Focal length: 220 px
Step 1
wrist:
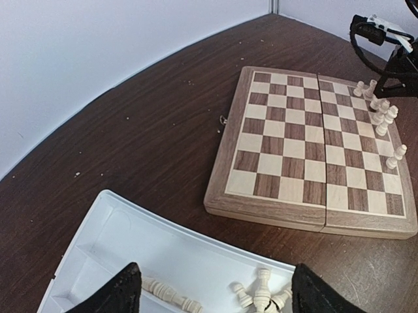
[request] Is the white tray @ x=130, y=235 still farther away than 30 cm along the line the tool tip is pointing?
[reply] no
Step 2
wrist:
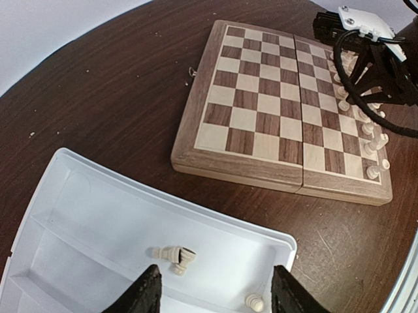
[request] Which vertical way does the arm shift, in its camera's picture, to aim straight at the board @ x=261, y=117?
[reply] up
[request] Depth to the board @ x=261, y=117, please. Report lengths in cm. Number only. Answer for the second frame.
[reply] 25.3
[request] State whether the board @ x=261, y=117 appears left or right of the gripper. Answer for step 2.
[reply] right
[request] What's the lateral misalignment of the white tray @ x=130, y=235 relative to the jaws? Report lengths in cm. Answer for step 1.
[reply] left: 11.1
